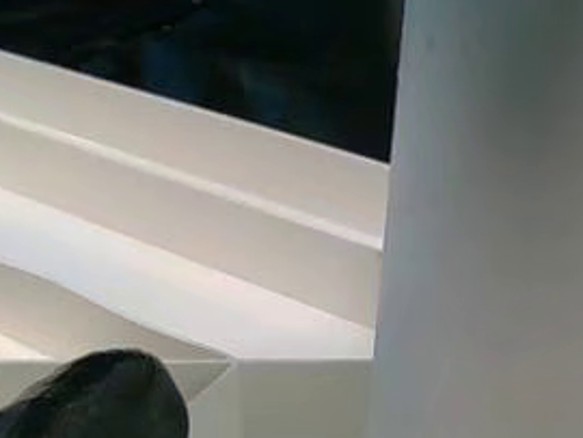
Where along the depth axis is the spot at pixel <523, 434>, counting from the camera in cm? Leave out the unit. 6.9
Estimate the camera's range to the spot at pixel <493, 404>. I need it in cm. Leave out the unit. 7.0
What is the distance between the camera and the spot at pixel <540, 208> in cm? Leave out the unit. 6.1
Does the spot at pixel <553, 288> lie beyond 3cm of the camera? yes
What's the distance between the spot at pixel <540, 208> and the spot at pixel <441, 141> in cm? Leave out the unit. 0.9
